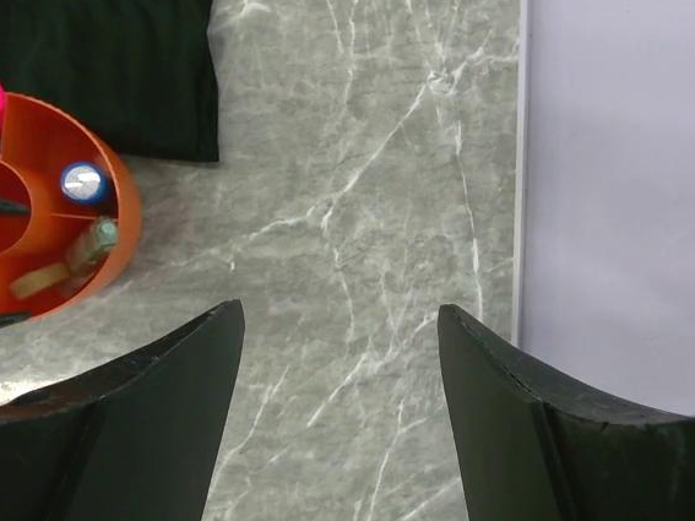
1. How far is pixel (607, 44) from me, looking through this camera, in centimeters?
36.9 cm
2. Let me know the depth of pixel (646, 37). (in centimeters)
32.9 cm
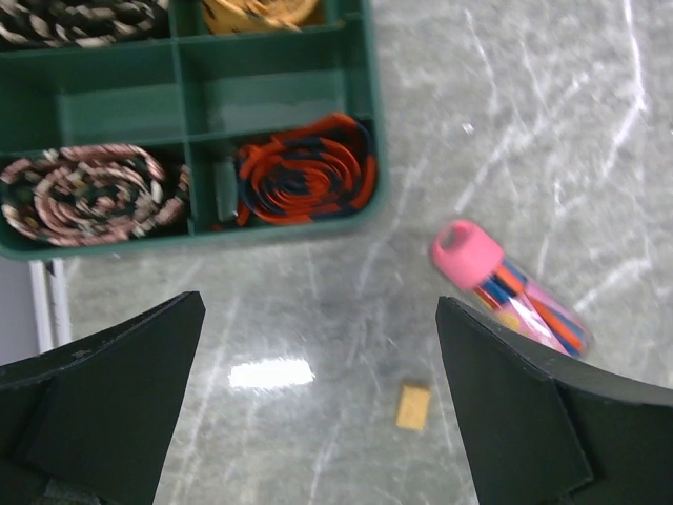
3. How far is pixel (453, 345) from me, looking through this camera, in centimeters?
12.9 cm
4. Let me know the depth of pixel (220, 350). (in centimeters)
32.3 cm
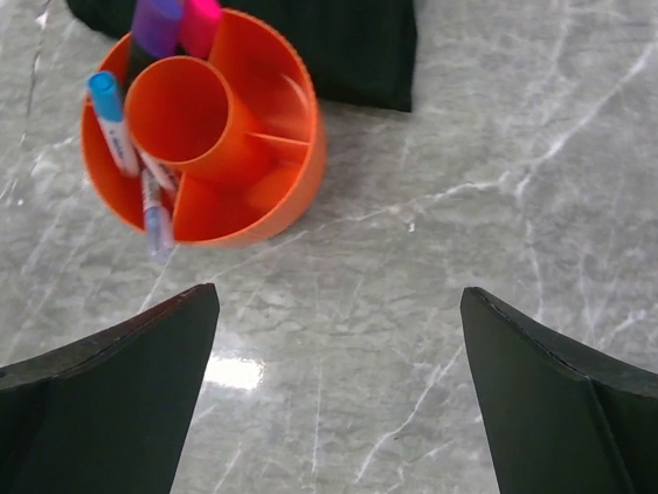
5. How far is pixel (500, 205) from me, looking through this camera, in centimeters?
35.3 cm
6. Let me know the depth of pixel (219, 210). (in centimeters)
34.6 cm
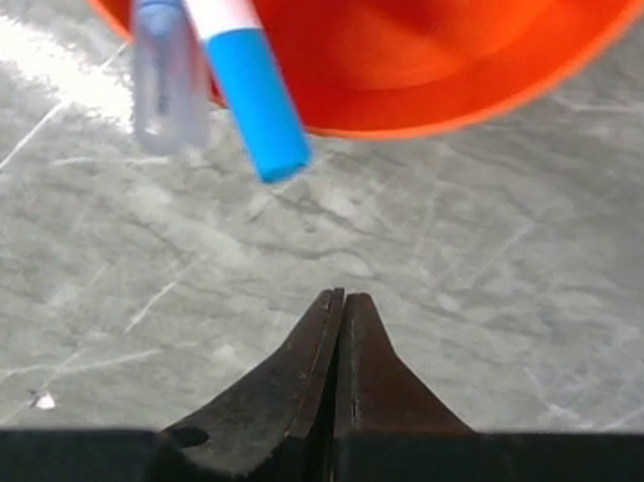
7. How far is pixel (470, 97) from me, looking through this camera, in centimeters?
17.3 cm
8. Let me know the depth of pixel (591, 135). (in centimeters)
24.7 cm
